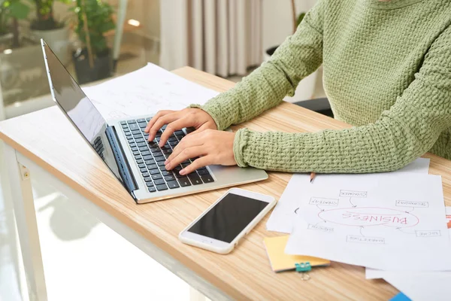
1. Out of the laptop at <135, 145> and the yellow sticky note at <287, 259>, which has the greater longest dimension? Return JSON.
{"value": "laptop"}
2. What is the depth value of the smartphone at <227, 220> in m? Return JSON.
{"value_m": 1.19}
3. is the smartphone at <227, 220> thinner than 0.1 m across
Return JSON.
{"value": true}
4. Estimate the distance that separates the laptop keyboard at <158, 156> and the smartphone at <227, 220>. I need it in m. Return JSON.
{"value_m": 0.21}
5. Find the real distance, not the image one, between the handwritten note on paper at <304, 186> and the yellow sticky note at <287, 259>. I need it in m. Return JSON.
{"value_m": 0.19}
